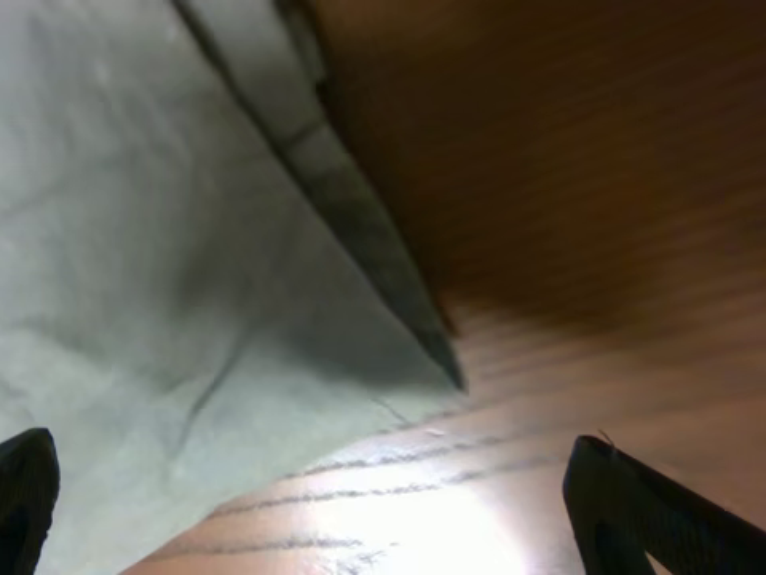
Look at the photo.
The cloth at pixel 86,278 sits 5 inches from the gripper's fingertips.
